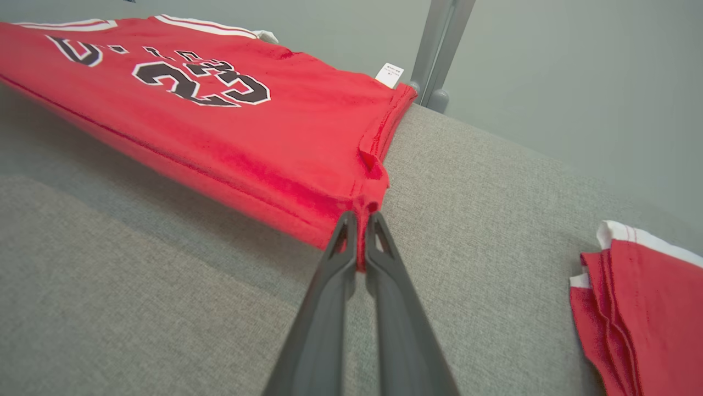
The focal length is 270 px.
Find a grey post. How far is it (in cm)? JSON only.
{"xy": [434, 43], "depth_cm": 53.6}
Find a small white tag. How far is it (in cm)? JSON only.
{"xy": [389, 74], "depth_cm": 34.2}
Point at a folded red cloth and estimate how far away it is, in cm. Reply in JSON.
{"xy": [648, 307], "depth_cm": 15.2}
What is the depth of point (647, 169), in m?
0.49
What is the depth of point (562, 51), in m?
0.45
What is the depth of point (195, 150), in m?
0.17
